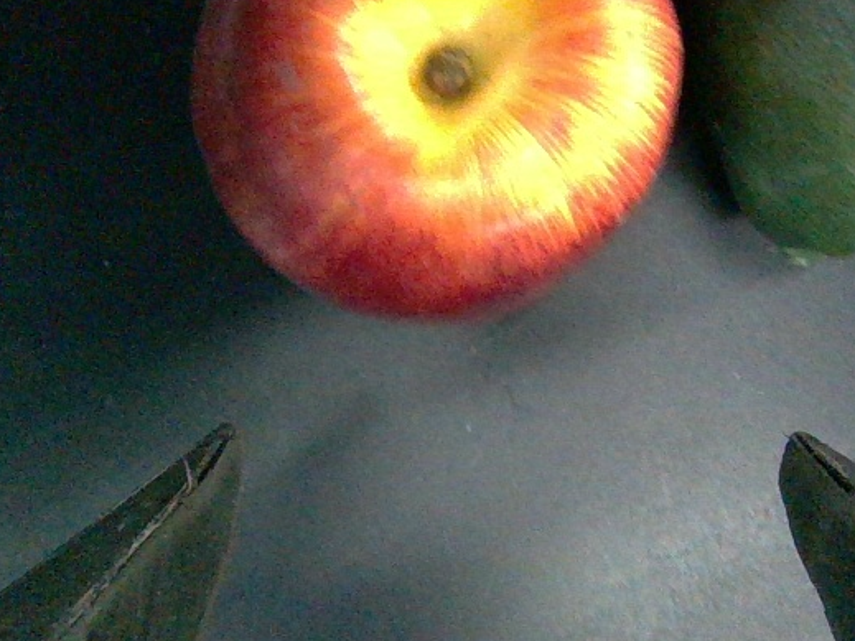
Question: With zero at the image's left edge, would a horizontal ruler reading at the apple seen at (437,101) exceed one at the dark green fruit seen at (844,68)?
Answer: no

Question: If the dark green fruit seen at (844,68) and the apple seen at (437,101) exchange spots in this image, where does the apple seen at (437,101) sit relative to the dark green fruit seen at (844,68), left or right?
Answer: right

